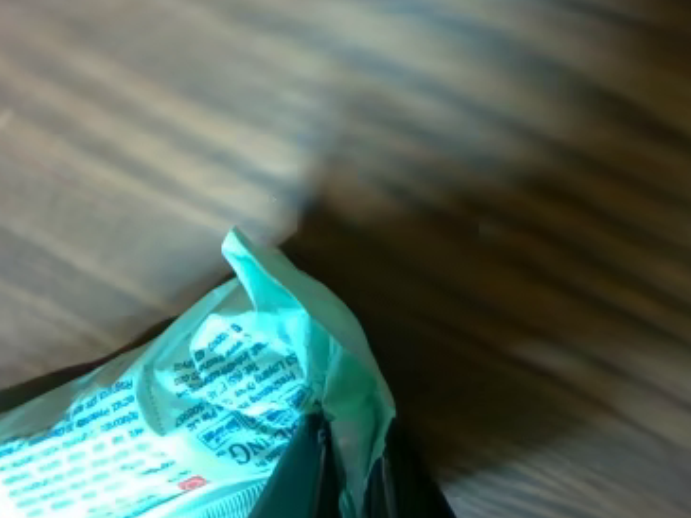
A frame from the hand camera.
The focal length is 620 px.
Prompt: left/right distance from the fingertips to the teal wipes pack at (106, 479)
I need it in cm.
Response: left: 4.7 cm

Prompt: how far forward along the gripper's pointing direction is the teal wipes pack at (106, 479) relative to the finger tips
I need it in cm.
Response: 1.5 cm

